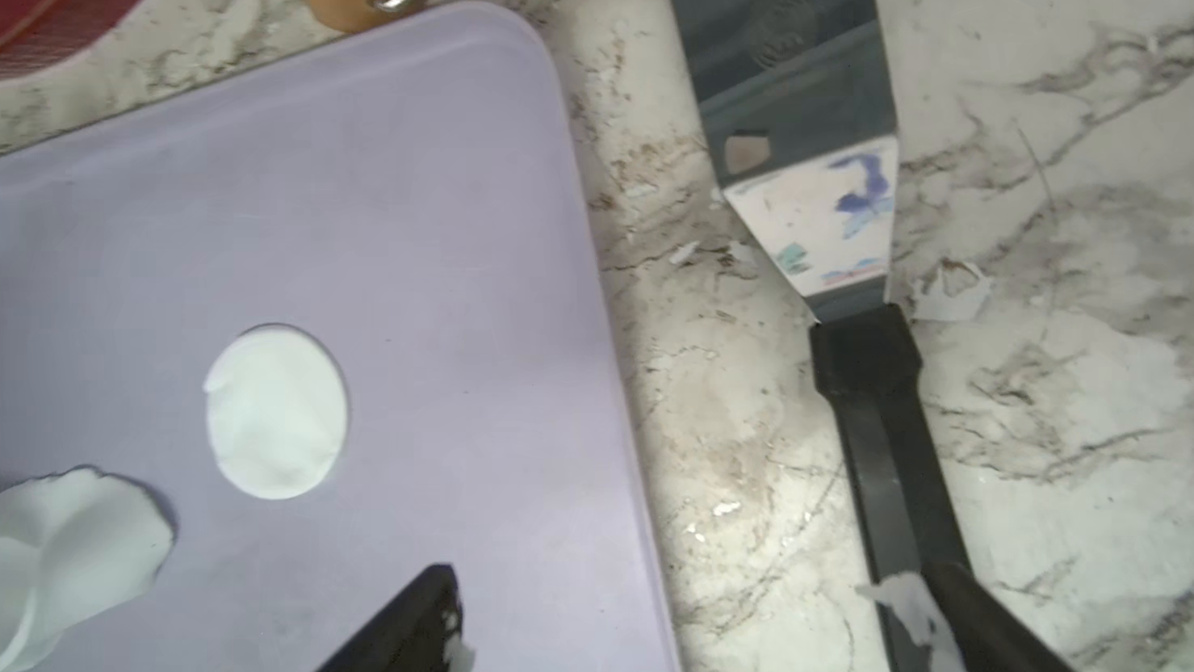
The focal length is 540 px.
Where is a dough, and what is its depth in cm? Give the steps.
Pixel: (277, 409)
Edges: (269, 325), (284, 498)
Span in pixels = √((284 - 269)² + (498 - 325)²) = 174 px
True span ≈ 6.6 cm
Depth = focal length · true span / span in pixels = 540 · 6.6 / 174 = 20.5 cm
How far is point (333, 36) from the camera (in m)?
0.209
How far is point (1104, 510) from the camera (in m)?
0.173
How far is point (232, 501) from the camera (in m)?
0.224
